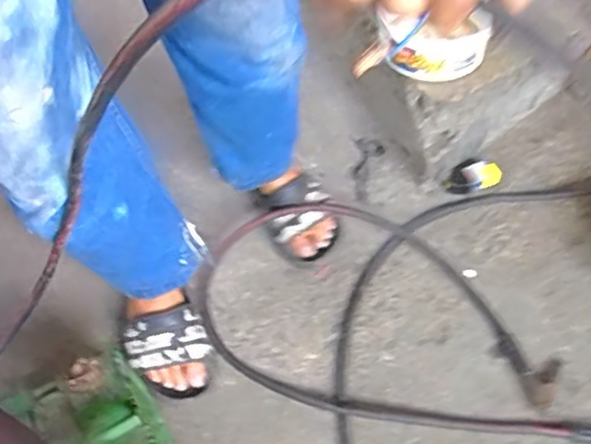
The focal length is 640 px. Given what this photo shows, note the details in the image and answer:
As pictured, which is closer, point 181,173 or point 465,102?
point 465,102

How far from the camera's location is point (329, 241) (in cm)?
101.6

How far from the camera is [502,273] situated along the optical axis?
0.997 metres

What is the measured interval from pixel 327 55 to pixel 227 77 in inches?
19.67

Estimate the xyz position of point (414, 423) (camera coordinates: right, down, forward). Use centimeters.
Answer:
(16.8, 28.3, 88.5)

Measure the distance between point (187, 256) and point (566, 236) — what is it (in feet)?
1.970

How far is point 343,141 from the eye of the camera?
3.977ft

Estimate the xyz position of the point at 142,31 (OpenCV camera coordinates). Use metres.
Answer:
(-0.096, -0.120, 0.415)

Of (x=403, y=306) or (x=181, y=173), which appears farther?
(x=181, y=173)

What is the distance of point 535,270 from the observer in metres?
0.995

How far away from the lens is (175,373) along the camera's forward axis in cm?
92.9

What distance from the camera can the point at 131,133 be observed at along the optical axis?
0.774m

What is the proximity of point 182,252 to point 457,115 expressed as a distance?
18.49 inches

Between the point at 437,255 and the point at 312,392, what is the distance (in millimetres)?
292

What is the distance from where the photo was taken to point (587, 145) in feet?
3.675

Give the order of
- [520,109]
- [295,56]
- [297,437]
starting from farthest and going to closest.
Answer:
[520,109] → [297,437] → [295,56]

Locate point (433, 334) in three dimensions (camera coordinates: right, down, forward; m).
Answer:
(0.209, 0.168, 0.948)

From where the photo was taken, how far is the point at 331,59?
1.215 meters

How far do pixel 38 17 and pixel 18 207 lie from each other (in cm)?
22.7

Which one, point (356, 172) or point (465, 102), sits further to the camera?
point (356, 172)

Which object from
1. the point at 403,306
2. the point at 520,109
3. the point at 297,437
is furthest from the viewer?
the point at 520,109

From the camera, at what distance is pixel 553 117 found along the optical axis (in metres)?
1.130

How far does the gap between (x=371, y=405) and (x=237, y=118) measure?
439 mm
